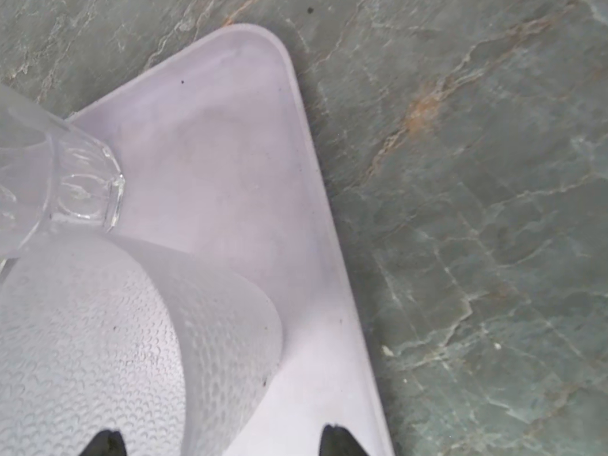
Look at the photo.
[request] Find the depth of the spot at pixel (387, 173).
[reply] 17.6 centimetres
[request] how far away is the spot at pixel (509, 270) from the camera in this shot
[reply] 16.1 centimetres
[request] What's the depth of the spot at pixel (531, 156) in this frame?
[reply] 16.4 centimetres
